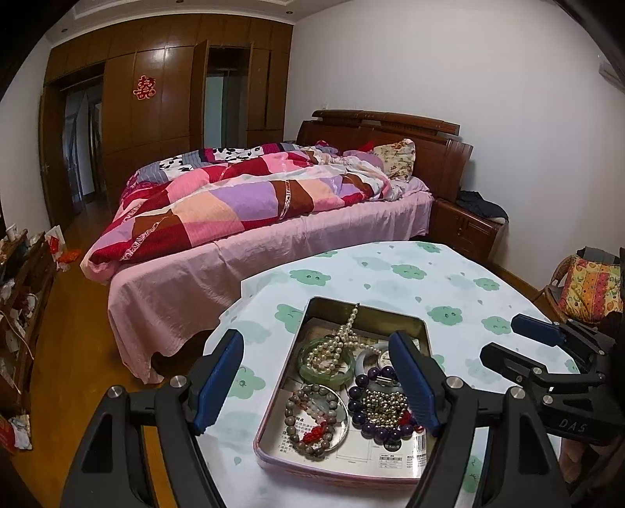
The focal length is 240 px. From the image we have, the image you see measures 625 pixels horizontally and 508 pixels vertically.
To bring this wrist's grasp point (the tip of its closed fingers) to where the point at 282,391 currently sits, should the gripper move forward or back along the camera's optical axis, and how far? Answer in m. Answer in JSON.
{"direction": "forward", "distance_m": 0.086}

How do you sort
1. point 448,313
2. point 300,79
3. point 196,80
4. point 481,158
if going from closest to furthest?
1. point 448,313
2. point 481,158
3. point 196,80
4. point 300,79

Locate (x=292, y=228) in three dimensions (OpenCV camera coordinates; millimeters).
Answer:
(-88, -163, 936)

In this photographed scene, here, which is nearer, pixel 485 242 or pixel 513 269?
pixel 485 242

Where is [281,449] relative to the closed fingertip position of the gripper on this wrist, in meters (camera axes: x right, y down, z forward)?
(-0.029, 0.119, 0.031)

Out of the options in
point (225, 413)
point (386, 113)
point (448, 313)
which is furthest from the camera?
point (386, 113)

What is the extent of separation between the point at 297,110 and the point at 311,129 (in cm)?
73.9

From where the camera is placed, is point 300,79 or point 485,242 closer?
point 485,242

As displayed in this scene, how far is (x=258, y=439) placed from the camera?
138mm

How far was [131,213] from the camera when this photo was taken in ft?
2.58

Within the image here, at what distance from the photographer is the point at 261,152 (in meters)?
1.98

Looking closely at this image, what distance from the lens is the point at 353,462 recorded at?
16.0 centimetres

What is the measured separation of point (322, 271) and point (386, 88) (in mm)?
2351

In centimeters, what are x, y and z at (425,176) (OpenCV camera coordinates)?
(85.6, -71.9, 162.0)

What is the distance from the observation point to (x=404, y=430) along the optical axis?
181 mm

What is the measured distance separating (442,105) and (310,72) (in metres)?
1.94

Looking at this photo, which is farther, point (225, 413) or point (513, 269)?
point (513, 269)

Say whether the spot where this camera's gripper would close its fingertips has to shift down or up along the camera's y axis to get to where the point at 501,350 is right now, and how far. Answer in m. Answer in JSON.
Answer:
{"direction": "down", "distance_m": 0.019}

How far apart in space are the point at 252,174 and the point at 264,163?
0.421 feet

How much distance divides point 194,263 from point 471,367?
762 millimetres

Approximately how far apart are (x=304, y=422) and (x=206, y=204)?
0.79 meters

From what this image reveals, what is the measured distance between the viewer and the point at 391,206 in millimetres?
1318

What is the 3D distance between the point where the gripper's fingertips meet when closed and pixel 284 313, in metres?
0.19

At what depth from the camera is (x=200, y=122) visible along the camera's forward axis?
7.330 ft

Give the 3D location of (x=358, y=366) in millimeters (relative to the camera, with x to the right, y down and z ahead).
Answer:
(47, 105, 243)

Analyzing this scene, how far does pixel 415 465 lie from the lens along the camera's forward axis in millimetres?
153

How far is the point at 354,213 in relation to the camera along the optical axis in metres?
1.14
